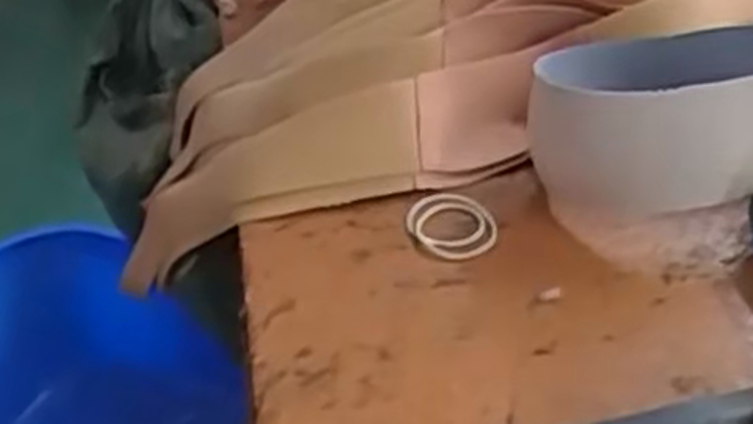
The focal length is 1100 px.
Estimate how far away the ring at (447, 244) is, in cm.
55.2
